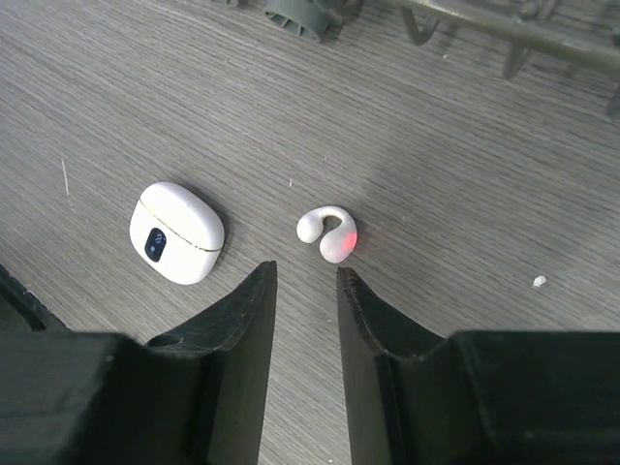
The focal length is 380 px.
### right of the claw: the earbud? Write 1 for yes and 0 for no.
1

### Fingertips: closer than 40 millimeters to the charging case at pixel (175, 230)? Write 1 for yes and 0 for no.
0

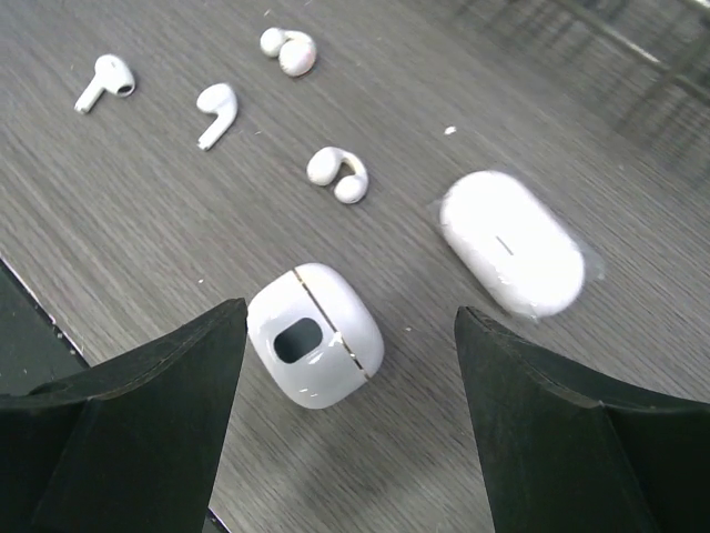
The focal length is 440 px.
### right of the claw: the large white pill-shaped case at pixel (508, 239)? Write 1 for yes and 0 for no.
1

